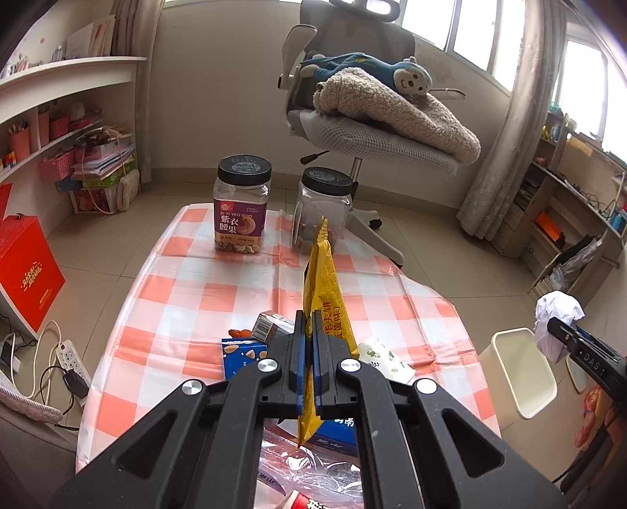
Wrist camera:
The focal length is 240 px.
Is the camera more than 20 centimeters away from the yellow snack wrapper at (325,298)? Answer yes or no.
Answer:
No.
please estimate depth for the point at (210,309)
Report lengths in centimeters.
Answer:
35.1
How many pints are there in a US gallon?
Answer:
Eight pints
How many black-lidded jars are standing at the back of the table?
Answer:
Two jars
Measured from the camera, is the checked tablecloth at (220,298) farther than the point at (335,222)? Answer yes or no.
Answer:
No.
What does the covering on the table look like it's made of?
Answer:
It looks like thin plastic sheeting.
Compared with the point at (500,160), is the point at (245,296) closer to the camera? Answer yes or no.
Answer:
Yes.
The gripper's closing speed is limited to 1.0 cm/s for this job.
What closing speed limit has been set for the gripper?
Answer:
The closing speed limit is 1.0 cm/s.
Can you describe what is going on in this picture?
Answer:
A black gripper holds a yellow packet above a table with jars and small packages, in a room with an office chair, shelves and a desk.
